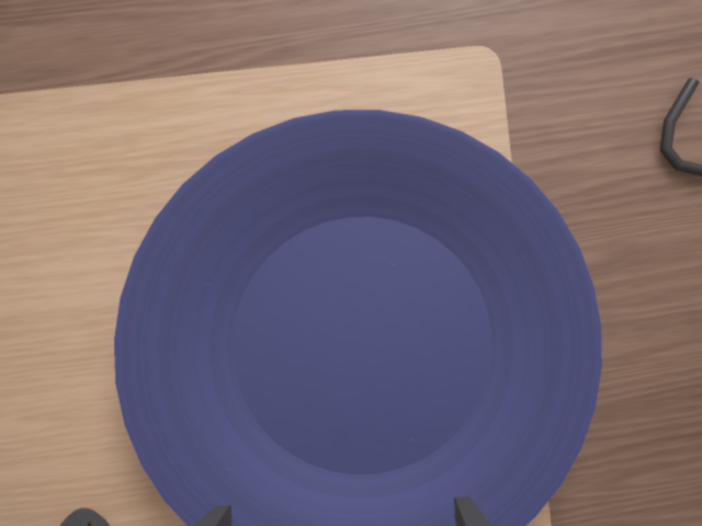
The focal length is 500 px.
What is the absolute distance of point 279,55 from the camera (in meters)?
0.269

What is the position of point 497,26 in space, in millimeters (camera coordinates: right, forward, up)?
(80, 264, 128)

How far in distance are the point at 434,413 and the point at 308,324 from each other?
83mm

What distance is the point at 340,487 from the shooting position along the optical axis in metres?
0.267

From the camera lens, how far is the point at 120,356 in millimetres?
250

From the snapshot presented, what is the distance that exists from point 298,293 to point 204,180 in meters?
0.074

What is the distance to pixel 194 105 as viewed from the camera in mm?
270

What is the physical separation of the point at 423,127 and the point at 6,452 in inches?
10.91

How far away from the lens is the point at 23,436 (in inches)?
10.93

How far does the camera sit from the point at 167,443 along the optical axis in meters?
0.256

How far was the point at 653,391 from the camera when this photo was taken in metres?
0.267

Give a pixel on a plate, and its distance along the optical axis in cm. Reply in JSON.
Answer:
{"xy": [358, 331], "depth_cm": 26.6}

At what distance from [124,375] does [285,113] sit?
0.155 meters

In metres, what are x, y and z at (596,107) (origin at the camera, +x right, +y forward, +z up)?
(0.135, 0.264, 0.085)

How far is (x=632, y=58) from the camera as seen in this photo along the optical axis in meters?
0.262
